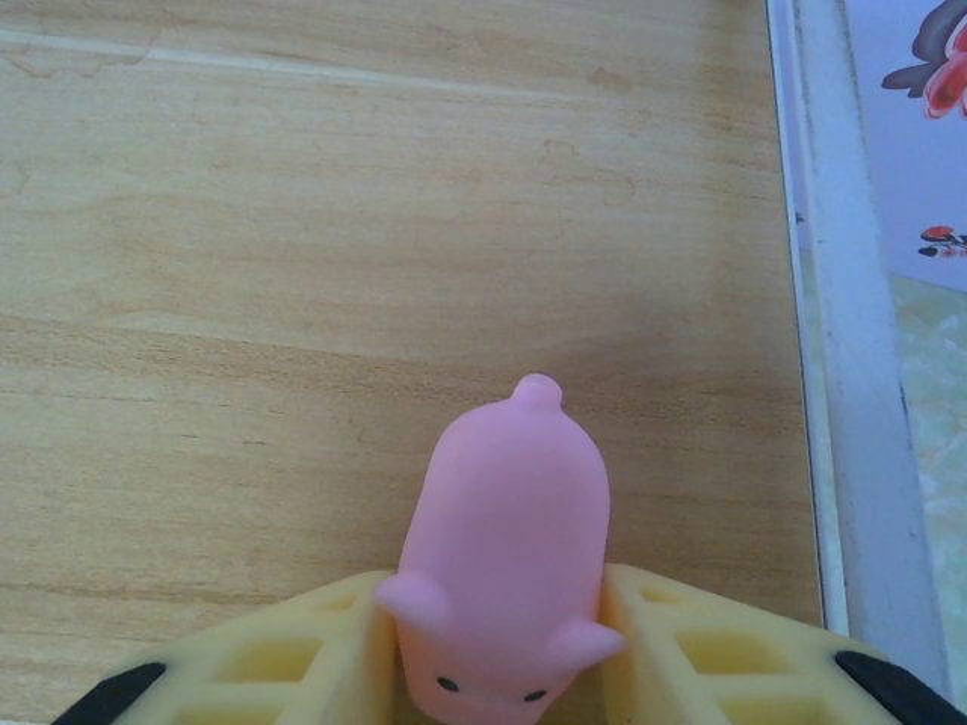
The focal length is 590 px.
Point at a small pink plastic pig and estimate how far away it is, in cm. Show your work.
Position in the image: (494, 589)
Edge pixels: (400, 562), (605, 542)
Apparent size = √((605 - 400)² + (562 - 542)²) = 206 px
Real size ≈ 2.8 cm
Distance = focal length × real size / apparent size = 590 × 2.8 / 206 = 8.0 cm
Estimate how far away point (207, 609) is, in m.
0.096
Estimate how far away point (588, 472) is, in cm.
8.2
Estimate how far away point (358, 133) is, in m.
0.132
